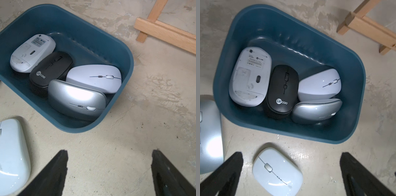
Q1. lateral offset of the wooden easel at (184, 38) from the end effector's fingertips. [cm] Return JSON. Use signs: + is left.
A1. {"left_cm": -13.4}

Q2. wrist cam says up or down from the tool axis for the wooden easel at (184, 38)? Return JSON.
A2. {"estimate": "up"}

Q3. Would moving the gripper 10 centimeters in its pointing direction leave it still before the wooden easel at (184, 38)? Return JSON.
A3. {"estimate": true}

